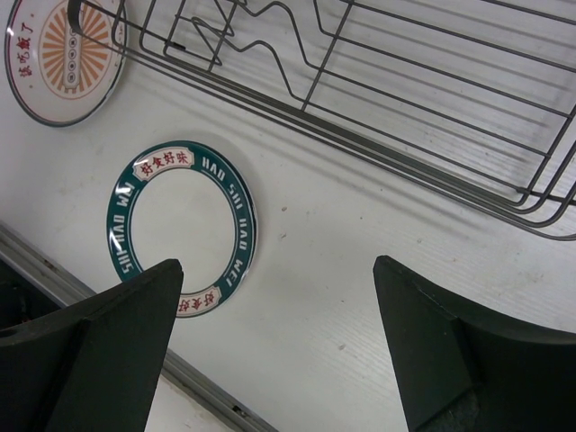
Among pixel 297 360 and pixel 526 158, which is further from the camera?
pixel 297 360

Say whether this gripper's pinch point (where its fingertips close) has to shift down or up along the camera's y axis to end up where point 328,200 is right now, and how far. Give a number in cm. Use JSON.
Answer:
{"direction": "up", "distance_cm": 3.6}

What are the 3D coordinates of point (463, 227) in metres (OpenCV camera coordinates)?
(0.146, 0.007, 0.298)

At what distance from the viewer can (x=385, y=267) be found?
133 mm

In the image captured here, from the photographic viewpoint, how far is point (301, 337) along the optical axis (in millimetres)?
349

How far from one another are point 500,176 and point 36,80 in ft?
1.813

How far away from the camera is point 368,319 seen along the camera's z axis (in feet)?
1.072

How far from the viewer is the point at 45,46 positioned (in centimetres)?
45.5

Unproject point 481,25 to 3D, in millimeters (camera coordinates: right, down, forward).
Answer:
(157, -158, 287)

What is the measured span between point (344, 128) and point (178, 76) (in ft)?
0.644

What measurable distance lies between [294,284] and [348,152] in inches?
5.38

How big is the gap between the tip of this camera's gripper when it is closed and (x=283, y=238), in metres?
0.203

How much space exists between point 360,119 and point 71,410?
0.991 ft

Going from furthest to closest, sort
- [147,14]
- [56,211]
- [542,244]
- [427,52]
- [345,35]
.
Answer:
[56,211] > [147,14] > [345,35] > [427,52] > [542,244]

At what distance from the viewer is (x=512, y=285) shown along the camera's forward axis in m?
0.287

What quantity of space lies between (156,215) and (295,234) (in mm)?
158

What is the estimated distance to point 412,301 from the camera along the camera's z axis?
10.3 cm

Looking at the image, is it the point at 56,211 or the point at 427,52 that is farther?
the point at 56,211

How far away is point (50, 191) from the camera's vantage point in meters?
0.460

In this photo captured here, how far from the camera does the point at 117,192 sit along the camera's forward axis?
0.388 metres

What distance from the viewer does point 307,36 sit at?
0.337 metres

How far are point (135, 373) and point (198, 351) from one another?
1.010 feet

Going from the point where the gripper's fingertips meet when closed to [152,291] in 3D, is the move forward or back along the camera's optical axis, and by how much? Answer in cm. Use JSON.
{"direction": "back", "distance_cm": 3.1}

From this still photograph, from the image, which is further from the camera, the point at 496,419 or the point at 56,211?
the point at 56,211

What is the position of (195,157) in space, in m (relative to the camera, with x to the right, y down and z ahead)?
(-0.094, -0.061, 0.357)

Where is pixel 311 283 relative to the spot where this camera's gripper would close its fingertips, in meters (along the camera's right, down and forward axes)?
(0.027, 0.043, 0.194)

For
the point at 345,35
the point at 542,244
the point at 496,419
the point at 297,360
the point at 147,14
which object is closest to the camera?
the point at 496,419
